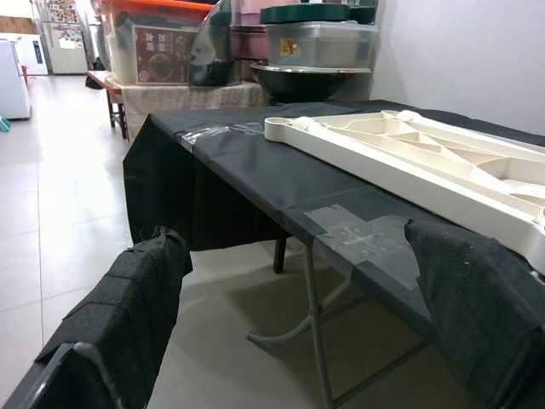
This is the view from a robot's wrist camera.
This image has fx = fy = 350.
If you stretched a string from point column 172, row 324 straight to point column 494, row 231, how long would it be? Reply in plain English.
38.9cm or so.

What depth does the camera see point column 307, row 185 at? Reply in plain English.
Looks like 49.9cm.

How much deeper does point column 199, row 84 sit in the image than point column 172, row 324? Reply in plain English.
Point column 199, row 84 is farther by 123.6cm.

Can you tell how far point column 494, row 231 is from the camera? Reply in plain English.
37.8cm.

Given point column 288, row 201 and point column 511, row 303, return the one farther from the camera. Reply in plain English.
Point column 288, row 201 is deeper.

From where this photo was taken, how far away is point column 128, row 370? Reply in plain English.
Somewhere near 6.9cm.

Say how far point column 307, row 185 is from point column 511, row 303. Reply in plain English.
It's about 43.6cm.

